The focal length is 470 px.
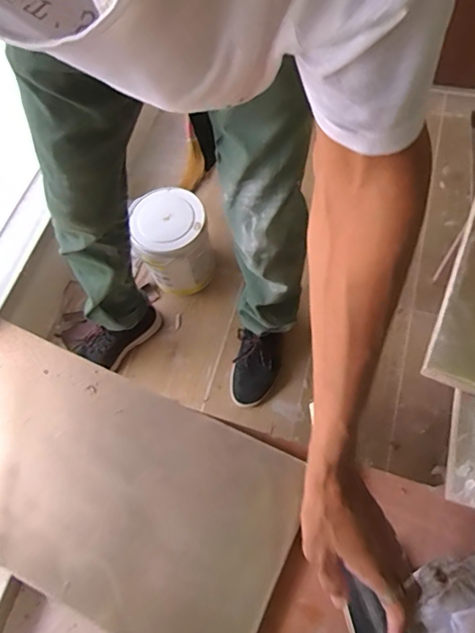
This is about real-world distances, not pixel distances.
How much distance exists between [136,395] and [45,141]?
35.2 cm

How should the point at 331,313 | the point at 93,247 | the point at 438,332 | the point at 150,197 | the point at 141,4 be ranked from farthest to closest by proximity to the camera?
the point at 150,197
the point at 93,247
the point at 438,332
the point at 331,313
the point at 141,4

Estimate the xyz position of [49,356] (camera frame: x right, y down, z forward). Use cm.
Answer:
(-24.9, 5.2, 62.5)

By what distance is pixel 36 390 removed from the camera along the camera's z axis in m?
0.612

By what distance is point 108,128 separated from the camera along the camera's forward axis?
1.960ft

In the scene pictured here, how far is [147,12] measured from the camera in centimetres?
18.2

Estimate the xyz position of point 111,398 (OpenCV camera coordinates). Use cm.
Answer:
(-16.0, 10.3, 59.8)

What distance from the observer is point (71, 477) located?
0.562 metres

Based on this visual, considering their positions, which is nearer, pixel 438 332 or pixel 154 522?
pixel 438 332

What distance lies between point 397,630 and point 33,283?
44.41 inches

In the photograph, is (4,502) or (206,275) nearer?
(4,502)

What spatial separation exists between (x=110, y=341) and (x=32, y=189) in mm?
493

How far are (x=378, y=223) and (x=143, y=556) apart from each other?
44.6 cm

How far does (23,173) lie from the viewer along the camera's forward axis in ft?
4.682

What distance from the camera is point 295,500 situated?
56.8 cm

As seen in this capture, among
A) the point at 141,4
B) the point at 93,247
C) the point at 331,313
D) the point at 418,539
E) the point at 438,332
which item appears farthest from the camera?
the point at 93,247

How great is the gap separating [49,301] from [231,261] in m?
0.489

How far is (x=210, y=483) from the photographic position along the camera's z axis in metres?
0.563

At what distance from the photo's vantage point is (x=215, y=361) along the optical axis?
3.604 ft

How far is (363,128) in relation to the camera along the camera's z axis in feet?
0.796

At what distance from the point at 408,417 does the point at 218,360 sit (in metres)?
0.436

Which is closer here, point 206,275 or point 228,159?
point 228,159

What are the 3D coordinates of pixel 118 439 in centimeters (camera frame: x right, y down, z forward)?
(-14.6, 15.0, 58.0)
